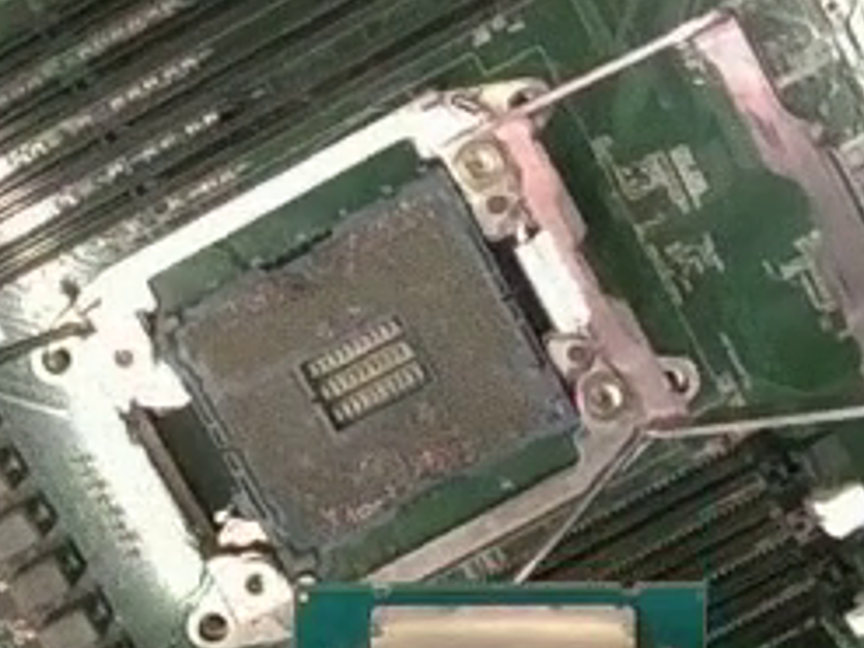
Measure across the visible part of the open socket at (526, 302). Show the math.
Actual size ≈ 13.5 cm
Edges: (140, 446), (848, 183)
Apparent size = √((848 − 140)² + (446 − 183)²) = 755 px
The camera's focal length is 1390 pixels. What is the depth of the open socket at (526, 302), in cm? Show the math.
Distance = focal length × actual size / apparent size = 1390 × 13.5 / 755 = 24.9 cm
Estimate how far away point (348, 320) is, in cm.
24.4
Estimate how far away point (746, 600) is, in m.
0.250
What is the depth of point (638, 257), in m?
0.248
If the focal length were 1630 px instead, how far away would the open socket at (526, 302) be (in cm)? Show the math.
Distance = focal length × actual size / apparent size = 1630 × 13.5 / 755 = 29.1 cm
